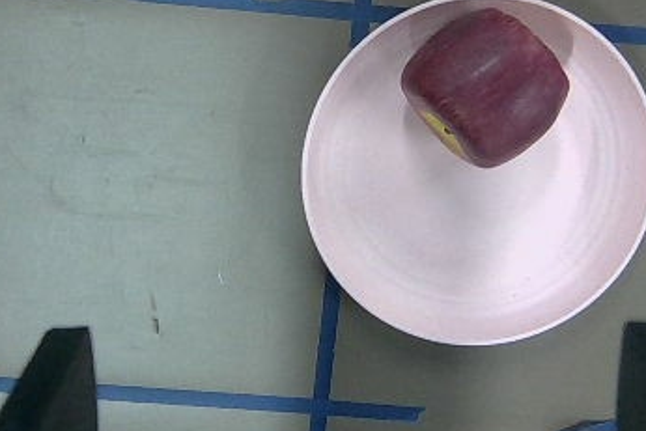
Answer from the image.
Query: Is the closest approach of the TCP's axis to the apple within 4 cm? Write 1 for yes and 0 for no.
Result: 0
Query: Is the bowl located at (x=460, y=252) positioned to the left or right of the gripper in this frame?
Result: Right
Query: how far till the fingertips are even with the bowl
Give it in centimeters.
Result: 33.8 cm
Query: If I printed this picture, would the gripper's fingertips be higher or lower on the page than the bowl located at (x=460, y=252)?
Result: Lower
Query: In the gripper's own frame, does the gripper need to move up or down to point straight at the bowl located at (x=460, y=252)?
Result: Down
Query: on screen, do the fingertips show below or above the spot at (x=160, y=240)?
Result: Below
